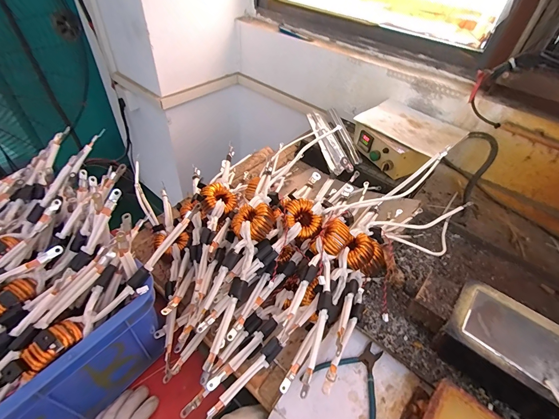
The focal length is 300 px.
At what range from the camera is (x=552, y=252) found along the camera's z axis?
0.735 meters

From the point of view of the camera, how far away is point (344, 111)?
1.071 metres

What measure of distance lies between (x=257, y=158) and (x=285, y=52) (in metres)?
0.491

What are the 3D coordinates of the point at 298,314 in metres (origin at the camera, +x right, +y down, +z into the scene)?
(0.032, 0.178, 0.502)

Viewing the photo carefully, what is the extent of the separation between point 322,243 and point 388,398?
26.7 cm

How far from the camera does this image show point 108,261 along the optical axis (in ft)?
1.431

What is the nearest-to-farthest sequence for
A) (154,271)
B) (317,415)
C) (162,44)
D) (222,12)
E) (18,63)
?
(317,415), (154,271), (18,63), (162,44), (222,12)

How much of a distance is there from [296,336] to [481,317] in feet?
1.040

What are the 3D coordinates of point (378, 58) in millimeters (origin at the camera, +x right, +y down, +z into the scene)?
(323, -490, 966)

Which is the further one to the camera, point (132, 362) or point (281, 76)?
point (281, 76)

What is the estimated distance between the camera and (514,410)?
1.555 ft

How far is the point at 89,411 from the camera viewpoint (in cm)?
49.0

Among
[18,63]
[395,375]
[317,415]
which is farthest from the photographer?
[18,63]

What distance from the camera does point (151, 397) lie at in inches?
20.12

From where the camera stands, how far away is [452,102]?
83.1 cm

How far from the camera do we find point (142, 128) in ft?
4.599

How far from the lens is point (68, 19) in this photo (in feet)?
4.051

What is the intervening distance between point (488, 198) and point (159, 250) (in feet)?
2.894

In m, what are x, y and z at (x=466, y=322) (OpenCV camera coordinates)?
(0.306, 0.185, 0.487)

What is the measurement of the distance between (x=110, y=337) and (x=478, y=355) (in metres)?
0.545

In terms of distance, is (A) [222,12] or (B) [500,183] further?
(A) [222,12]

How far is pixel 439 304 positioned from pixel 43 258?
626mm

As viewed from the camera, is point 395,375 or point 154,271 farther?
point 154,271
